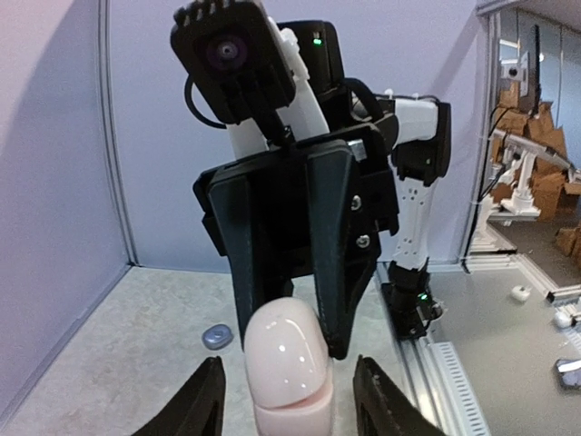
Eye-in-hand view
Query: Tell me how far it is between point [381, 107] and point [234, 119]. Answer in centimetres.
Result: Straight line: 17.7 centimetres.
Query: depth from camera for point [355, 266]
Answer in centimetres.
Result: It's about 14.3 centimetres away.
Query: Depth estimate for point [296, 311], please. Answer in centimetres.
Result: I'd estimate 8.5 centimetres.
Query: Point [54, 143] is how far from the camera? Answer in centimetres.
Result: The depth is 55.2 centimetres.
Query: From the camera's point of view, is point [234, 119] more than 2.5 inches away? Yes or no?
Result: Yes
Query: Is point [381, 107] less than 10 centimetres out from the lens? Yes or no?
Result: No
